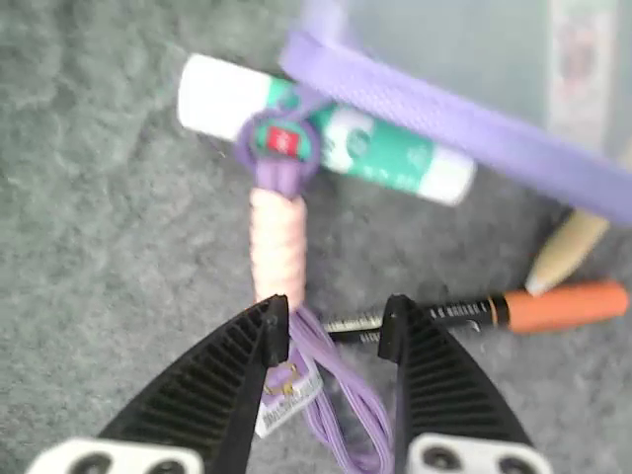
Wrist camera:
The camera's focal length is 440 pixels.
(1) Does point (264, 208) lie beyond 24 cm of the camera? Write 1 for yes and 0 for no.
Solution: 0
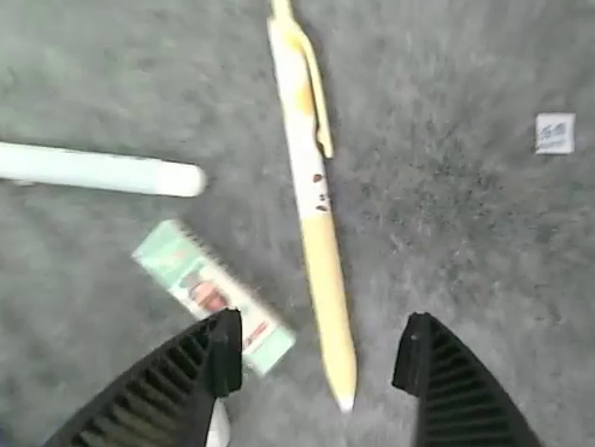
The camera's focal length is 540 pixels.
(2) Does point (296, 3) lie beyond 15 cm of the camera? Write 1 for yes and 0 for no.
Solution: 1
